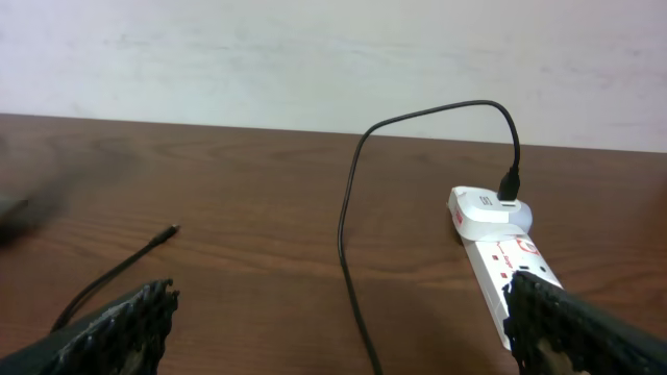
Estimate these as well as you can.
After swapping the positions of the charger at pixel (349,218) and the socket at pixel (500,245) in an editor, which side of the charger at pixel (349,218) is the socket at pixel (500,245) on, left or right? left
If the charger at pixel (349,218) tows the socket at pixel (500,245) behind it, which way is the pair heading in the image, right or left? left
